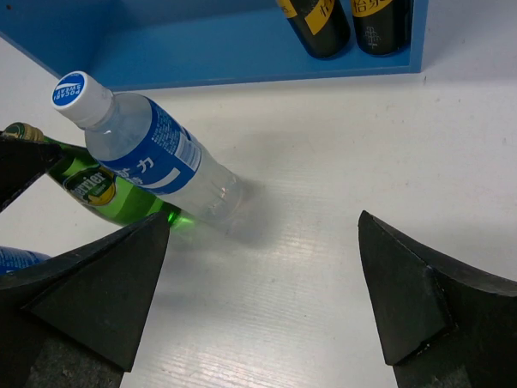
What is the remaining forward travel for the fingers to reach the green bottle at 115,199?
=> Around 0.105 m forward.
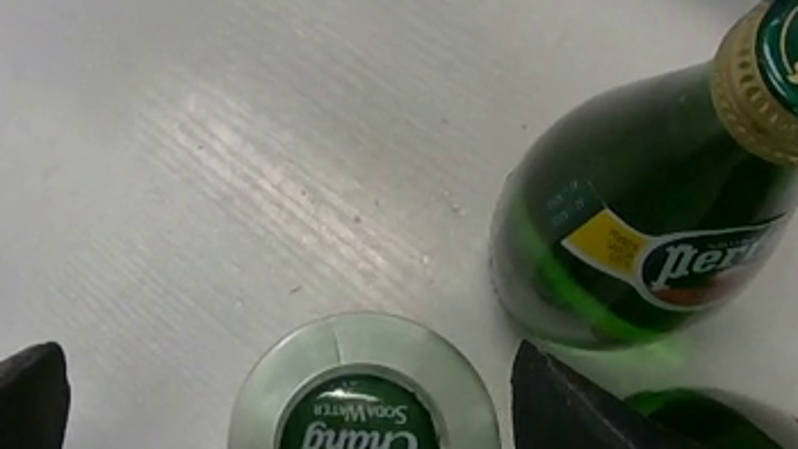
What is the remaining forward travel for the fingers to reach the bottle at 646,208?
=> Around 0.048 m forward.
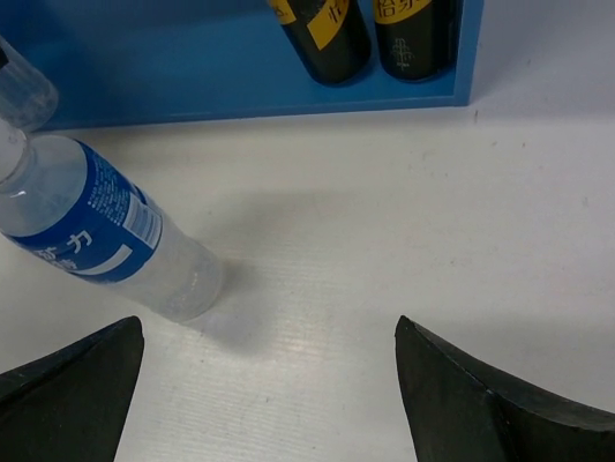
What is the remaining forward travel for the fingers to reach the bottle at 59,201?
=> Around 0.080 m forward.
